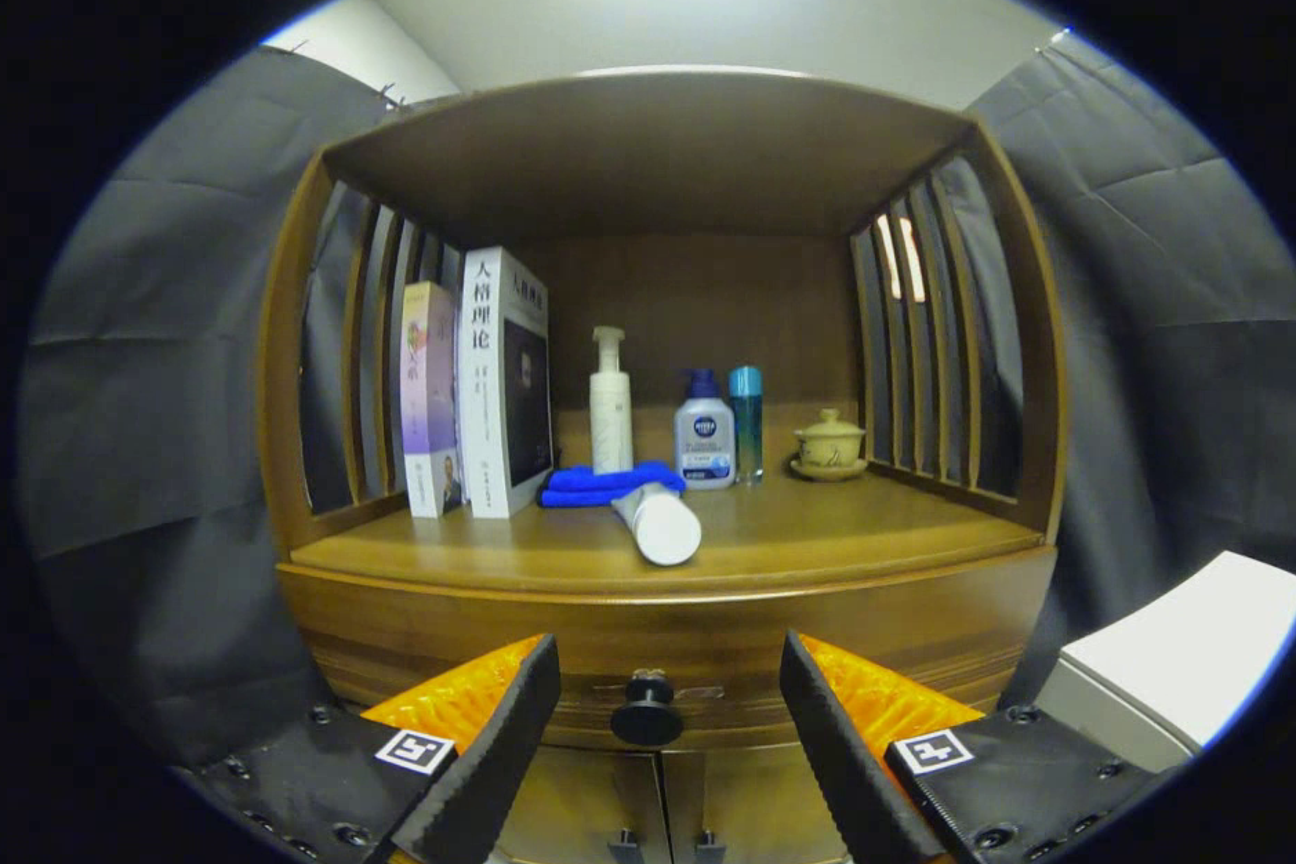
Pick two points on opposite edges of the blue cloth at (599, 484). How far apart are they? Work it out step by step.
Physical size: about 13.0 cm
Edge pixels: (545, 489), (682, 478)
Apparent size = sqrt((682 - 545)^2 + (489 - 478)^2) = 137 px
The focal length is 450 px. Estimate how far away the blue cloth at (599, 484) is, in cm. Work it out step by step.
Distance from the camera = focal length * physical size / apparent size = 450 * 13.0 / 137 = 42.7 cm
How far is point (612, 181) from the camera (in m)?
0.384
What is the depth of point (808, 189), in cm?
40.7
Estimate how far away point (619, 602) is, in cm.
22.1
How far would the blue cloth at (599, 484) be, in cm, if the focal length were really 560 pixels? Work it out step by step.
Distance from the camera = focal length * physical size / apparent size = 560 * 13.0 / 137 = 53.1 cm
